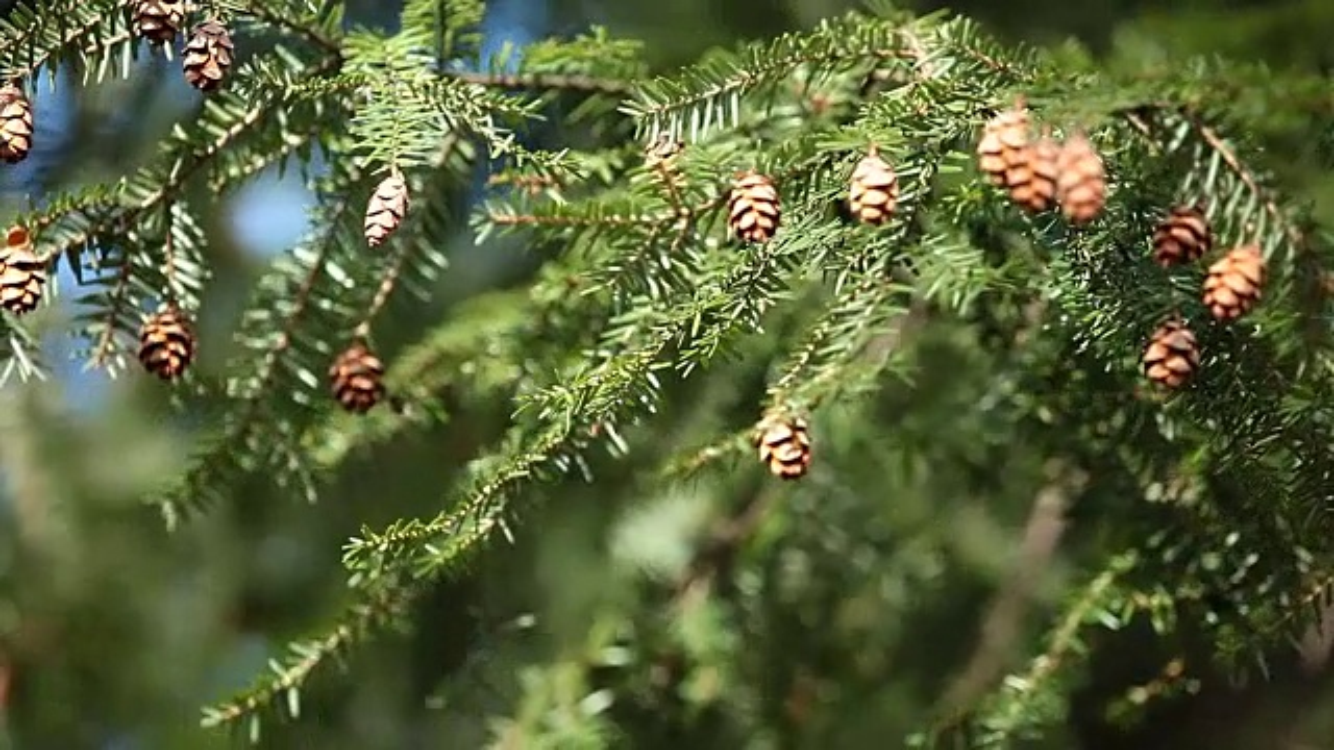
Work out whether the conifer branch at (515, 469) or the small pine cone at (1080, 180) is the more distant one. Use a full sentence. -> Ranking the conifer branch at (515, 469) and the small pine cone at (1080, 180) by depth, the farther comes out as the conifer branch.
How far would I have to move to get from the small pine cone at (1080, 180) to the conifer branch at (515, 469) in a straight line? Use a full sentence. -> The distance from the small pine cone at (1080, 180) to the conifer branch at (515, 469) is 15.4 centimeters.
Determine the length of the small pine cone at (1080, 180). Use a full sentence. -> From one end to the other, the small pine cone at (1080, 180) is roughly 1.7 centimeters.
